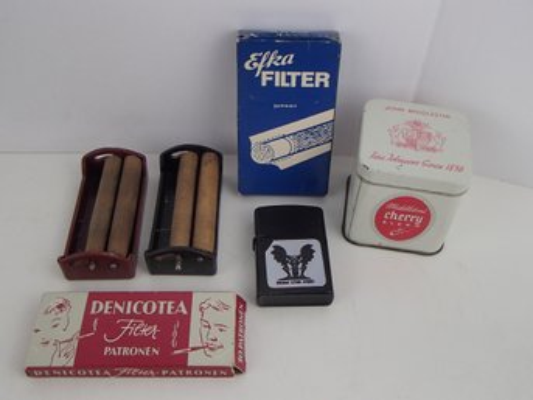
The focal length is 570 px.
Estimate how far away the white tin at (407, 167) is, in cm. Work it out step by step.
Opposite edges: (407, 102), (407, 251)
Physical span ≈ 8.3 cm
Span in pixels = 251 - 102 = 149 px
Depth = focal length * physical span / span in pixels = 570 * 8.3 / 149 = 31.8 cm
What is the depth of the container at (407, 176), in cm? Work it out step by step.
Opposite edges: (408, 102), (409, 252)
Physical span ≈ 8.3 cm
Span in pixels = sqrt((409 - 408)^2 + (252 - 102)^2) = 150 px
Depth = focal length * physical span / span in pixels = 570 * 8.3 / 150 = 31.5 cm
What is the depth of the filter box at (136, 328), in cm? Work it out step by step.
Opposite edges: (31, 333), (245, 333)
Physical span ≈ 10.4 cm
Span in pixels = 245 - 31 = 214 px
Depth = focal length * physical span / span in pixels = 570 * 10.4 / 214 = 27.7 cm
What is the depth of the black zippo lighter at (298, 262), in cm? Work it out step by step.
Opposite edges: (293, 204), (293, 306)
Physical span ≈ 5.5 cm
Span in pixels = 306 - 204 = 102 px
Depth = focal length * physical span / span in pixels = 570 * 5.5 / 102 = 30.7 cm
